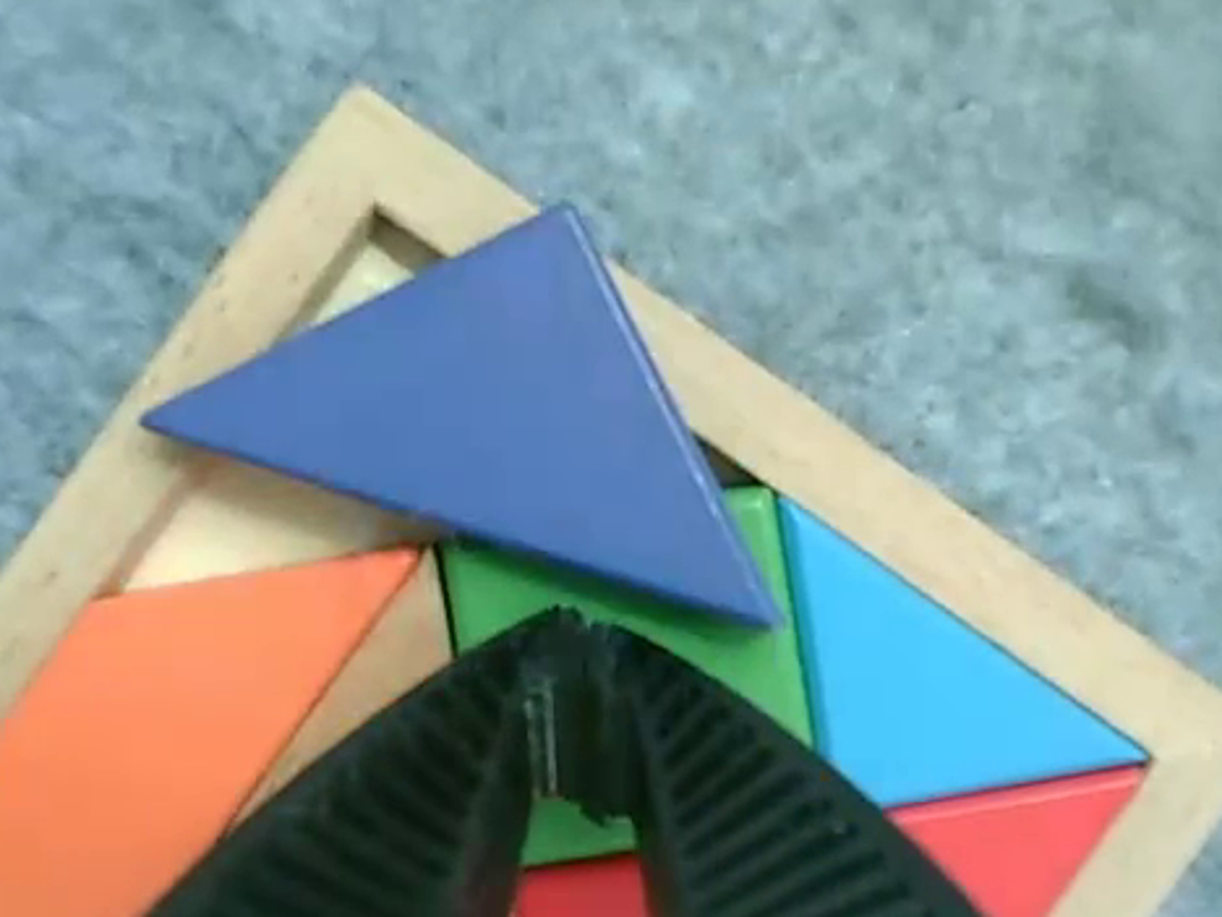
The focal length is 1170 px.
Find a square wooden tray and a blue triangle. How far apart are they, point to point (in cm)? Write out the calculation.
Square wooden tray: pixel (374, 202), depth ≈ 12.2 cm
Blue triangle: pixel (489, 401), depth ≈ 11.3 cm
Offset across the image ≈ 2.5 cm
Depth offset = 12.2 − 11.3 = 0.9 cm
Straight-line distance = √(offset across the image² + depth offset²) = √(2.5² + 0.9²) = 2.7 cm
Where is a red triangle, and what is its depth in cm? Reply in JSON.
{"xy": [1017, 842], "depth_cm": 12.4}
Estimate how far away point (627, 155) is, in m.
0.131
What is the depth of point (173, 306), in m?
0.130
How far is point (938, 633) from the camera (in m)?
0.124
